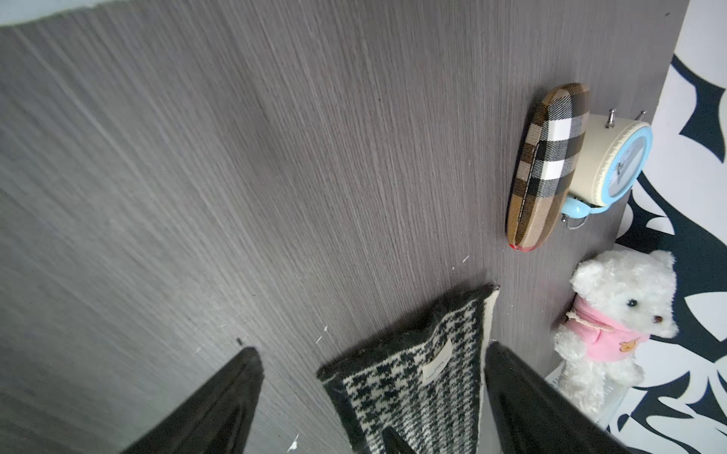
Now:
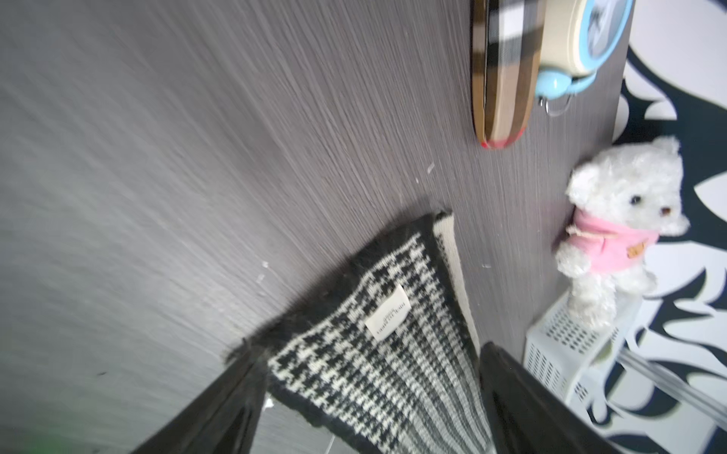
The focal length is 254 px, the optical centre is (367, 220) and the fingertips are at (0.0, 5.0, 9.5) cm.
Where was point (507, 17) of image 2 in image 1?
[549, 166]
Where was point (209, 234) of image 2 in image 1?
[294, 304]
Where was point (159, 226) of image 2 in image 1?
[264, 296]
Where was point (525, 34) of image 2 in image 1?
[561, 178]
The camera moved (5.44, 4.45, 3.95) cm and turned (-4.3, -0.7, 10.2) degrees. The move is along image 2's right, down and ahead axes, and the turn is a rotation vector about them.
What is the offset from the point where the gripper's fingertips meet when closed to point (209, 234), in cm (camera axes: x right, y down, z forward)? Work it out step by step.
Same point in image 1: (294, 304)
Lens distortion: small
Corrected for the turn = (294, 304) rotated by (4.3, 0.7, -10.2) degrees = (313, 294)
Parallax in x = 313 - 209 = 104 px
Pixels from centre = 313 - 367 = -54 px
Depth = (focal length * move right - pixels from centre * move ahead) / parallax = (254 * 5.44 - (-54) * 3.95) / 104 = (1381.76 - (-213.3)) / 104 = 1595.06 / 104 = 15.3 cm
Right of the camera = (x - centre x) * depth / focal length = (209 - 367) * 15.3 / 254 = -9.5 cm
Down from the camera = (y - centre y) * depth / focal length = (234 - 220) * 15.3 / 254 = 0.8 cm
Offset = (right, down, depth) - fingertips = (-9.5, 0.8, 15.3) - (0.0, 5.0, 9.5) = (-9.5, -4.2, 5.8) cm
Would the fingertips close on that exact spot? no
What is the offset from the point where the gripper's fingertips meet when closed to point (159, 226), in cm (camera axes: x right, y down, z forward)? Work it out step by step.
Same point in image 1: (264, 296)
Lens distortion: small
Corrected for the turn = (264, 296) rotated by (4.3, 0.7, -10.2) degrees = (283, 292)
Parallax in x = 283 - 159 = 124 px
Pixels from centre = 283 - 367 = -84 px
Depth = (focal length * move right - pixels from centre * move ahead) / parallax = (254 * 5.44 - (-84) * 3.95) / 124 = (1381.76 - (-331.8)) / 124 = 1713.56 / 124 = 13.8 cm
Right of the camera = (x - centre x) * depth / focal length = (159 - 367) * 13.8 / 254 = -11.3 cm
Down from the camera = (y - centre y) * depth / focal length = (226 - 220) * 13.8 / 254 = 0.3 cm
Offset = (right, down, depth) - fingertips = (-11.3, 0.3, 13.8) - (0.0, 5.0, 9.5) = (-11.3, -4.7, 4.3) cm
Would the fingertips close on that exact spot? no
